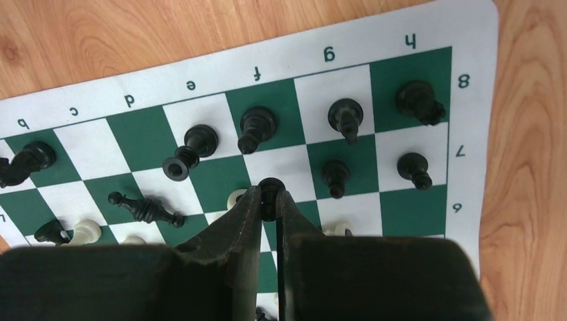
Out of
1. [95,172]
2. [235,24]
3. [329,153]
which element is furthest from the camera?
[95,172]

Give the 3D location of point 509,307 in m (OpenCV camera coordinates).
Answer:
(0.160, 0.104, 0.199)

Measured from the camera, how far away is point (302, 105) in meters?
0.150

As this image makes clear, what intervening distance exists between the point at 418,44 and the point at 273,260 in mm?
156

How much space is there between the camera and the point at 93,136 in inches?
6.73

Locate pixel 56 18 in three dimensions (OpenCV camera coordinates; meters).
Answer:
(-0.114, -0.071, 0.144)

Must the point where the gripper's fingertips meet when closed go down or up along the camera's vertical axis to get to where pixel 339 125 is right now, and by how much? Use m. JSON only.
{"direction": "up", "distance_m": 0.034}

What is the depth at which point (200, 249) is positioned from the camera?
0.233ft

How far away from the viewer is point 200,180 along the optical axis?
17.7cm

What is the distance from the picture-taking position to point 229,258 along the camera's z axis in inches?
2.58

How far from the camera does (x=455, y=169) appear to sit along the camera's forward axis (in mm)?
156

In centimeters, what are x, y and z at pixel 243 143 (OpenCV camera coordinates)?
(-1.7, -0.7, 12.8)

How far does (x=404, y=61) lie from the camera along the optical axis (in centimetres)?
13.5

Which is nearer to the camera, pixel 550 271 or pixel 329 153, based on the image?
pixel 329 153

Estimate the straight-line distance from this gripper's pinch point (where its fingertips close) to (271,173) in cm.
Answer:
2.2

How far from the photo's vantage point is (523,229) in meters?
0.171

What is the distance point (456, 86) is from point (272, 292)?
0.178 metres

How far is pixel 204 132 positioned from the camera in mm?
156

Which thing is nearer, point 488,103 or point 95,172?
point 488,103

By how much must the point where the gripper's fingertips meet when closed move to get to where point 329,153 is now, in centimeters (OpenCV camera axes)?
(3.3, -2.1, 1.1)

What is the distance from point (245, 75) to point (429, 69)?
9.0 cm

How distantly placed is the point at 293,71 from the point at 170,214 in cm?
12.3

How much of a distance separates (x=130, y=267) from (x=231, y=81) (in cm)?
12.7

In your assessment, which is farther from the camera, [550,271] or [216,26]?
[550,271]

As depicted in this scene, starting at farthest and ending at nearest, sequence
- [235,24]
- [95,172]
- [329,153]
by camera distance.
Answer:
[95,172] > [329,153] > [235,24]

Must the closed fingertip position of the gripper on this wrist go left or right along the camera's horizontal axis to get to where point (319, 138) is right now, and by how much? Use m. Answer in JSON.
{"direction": "right", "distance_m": 0.027}

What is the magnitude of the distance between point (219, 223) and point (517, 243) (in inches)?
7.35
